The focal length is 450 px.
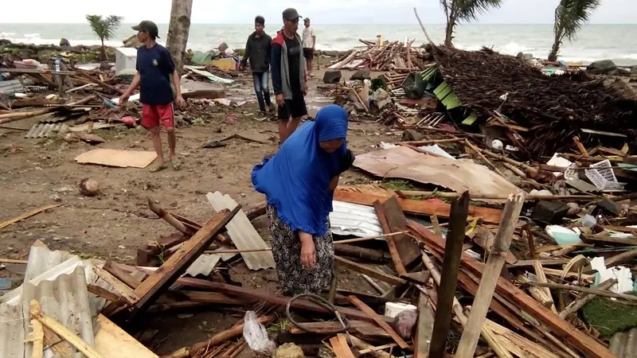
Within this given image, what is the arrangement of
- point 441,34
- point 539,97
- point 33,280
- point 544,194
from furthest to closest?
point 441,34
point 539,97
point 544,194
point 33,280

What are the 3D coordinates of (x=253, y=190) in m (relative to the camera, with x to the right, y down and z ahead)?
(-0.90, 0.16, 6.18)

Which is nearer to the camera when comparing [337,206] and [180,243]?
[180,243]

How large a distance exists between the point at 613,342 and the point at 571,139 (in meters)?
5.64

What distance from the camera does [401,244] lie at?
14.3 ft

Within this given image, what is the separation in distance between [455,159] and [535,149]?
2.05 metres

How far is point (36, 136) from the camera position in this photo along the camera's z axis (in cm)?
809

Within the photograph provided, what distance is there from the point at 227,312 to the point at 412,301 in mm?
1508

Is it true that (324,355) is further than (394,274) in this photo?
No

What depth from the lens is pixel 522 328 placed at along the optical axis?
10.6 ft

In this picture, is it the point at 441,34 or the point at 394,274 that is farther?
the point at 441,34

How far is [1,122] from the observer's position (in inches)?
313

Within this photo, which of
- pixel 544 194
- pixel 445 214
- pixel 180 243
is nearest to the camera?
pixel 180 243

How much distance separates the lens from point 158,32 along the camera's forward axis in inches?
252

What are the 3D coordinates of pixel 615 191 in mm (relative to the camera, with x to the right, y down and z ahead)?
(4302, 179, 6465)

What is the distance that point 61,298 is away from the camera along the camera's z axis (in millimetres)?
2709

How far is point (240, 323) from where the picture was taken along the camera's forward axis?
3.34 metres

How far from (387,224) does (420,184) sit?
5.46 ft

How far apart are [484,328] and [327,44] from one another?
4468 cm

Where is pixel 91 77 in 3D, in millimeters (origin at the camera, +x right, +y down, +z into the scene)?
(-6072, -2711, 11938)

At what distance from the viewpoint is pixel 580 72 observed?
10.4 m

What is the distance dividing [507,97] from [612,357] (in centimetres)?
700

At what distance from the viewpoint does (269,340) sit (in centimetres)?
321
